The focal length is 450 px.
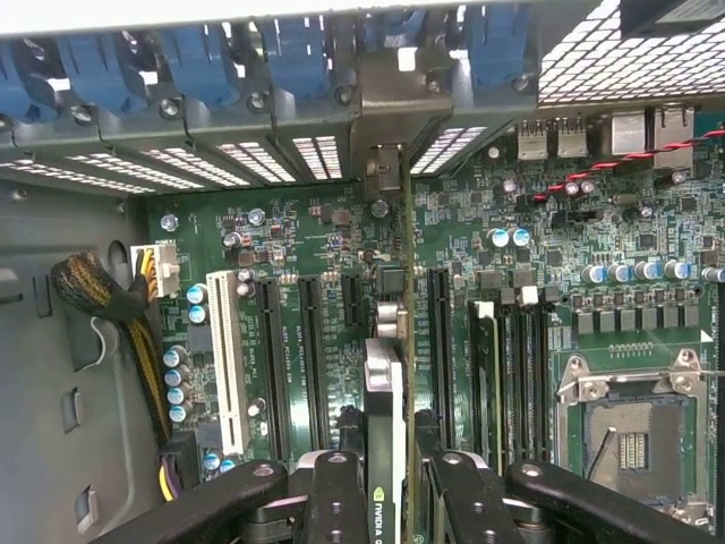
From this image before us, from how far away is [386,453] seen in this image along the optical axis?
131 millimetres

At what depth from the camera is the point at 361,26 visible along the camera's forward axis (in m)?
0.095

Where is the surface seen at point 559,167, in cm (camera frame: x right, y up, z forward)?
(9.4, 5.3, 21.2)

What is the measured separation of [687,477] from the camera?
8.88 inches

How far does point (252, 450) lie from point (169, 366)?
0.191ft

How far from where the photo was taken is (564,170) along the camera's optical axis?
8.36 inches

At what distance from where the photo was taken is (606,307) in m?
0.218

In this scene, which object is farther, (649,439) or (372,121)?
(649,439)

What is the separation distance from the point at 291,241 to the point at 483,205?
93 millimetres

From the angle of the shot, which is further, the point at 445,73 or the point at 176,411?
the point at 176,411

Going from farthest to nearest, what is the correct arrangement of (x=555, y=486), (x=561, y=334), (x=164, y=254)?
(x=561, y=334), (x=164, y=254), (x=555, y=486)

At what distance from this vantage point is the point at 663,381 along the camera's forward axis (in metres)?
0.220

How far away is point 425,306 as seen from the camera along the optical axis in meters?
0.216

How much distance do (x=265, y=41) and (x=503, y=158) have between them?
0.150m

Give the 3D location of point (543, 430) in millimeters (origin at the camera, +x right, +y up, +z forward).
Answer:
(91, -76, 222)

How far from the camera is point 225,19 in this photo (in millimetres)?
64

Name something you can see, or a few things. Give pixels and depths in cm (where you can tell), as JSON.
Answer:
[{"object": "blue latches", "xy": [203, 57], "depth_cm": 8.8}, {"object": "CPU socket", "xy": [636, 435], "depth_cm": 22.3}, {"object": "green motherboard", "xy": [305, 238], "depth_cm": 21.4}, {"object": "gpu", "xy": [384, 396]}]
